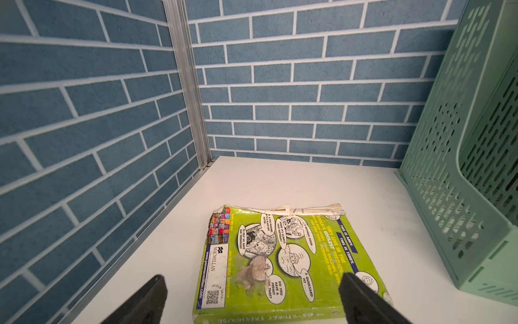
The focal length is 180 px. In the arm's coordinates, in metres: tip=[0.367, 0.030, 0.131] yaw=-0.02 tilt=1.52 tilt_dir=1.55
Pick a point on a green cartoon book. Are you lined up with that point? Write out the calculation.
Green cartoon book: at (280, 258)
Spot straight below the gripper: below the image
Offset right in the image: about 0.029 m
Offset up in the image: about 0.080 m
Image right, in the arm's axes = (cos(yaw), sin(yaw)) = (cos(-0.02), sin(-0.02)) = (1.000, -0.020)
Image up, in the arm's axes = (-sin(yaw), cos(yaw)) = (0.020, 1.000)
Move = offset right * image right + offset up * image up = 0.029 * (1.000, -0.020) + 0.080 * (0.020, 1.000) = (0.031, 0.079) m
Goal = tip + move = (0.367, 0.030) + (0.031, 0.079) = (0.398, 0.109) m
Length of the move = sqrt(0.031^2 + 0.079^2) = 0.085 m
Lined up (within 0.02 m)? 0.085 >= 0.02, so no
